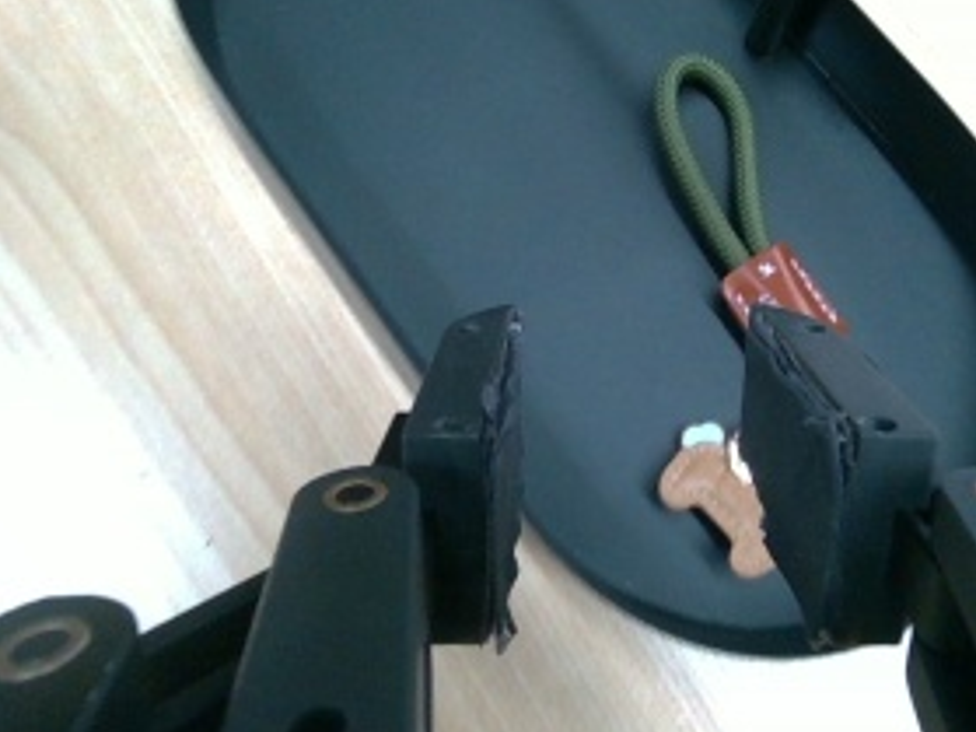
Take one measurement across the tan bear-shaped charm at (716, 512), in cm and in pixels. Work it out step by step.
Physical size ≈ 3.9 cm
Opposite edges: (682, 438), (746, 575)
Size in pixels = √((746 - 682)² + (575 - 438)²) = 151 px
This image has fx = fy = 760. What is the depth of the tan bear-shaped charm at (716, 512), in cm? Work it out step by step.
Distance from the camera = focal length · physical size / size in pixels = 760 · 3.9 / 151 = 19.6 cm
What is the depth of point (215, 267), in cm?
22.0
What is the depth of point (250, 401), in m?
0.213
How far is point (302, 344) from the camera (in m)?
0.216
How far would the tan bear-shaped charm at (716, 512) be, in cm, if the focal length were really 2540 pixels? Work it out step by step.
Distance from the camera = focal length · physical size / size in pixels = 2540 · 3.9 / 151 = 65.6 cm
